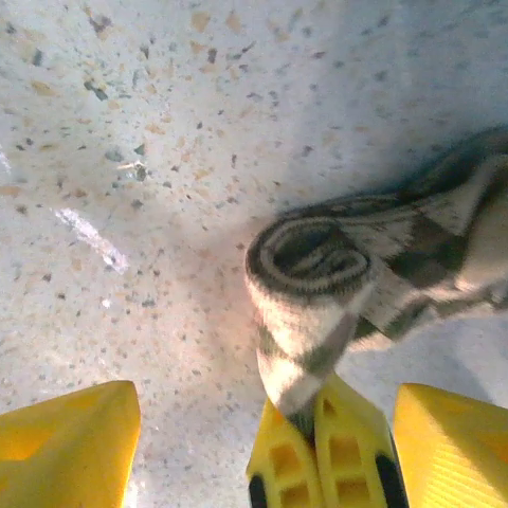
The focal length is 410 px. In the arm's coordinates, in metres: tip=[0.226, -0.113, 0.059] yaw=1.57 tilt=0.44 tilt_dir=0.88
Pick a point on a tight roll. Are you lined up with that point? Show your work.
Tight roll: at (306, 259)
Going straight down, the gripper lands at: (209, 259)
Offset right in the image ≈ 0.025 m
Offset up in the image ≈ 0.007 m
Image right, in the arm's axes = (cos(yaw), sin(yaw)) = (cos(1.57), sin(1.57)) = (0.001, 1.000)
Image up, in the arm's axes = (-sin(yaw), cos(yaw)) = (-1.000, 0.001)
Move = offset right × image right + offset up × image up = 0.025 × (0.001, 1.000) + 0.007 × (-1.000, 0.001) = (-0.007, 0.025) m
New position = tip + move = (0.226, -0.113) + (-0.007, 0.025) = (0.219, -0.088) m
Distance to move = √((-0.007)² + 0.025²) = 0.026 m
Lined up (within 0.02 m)? 0.026 ≥ 0.02, so no
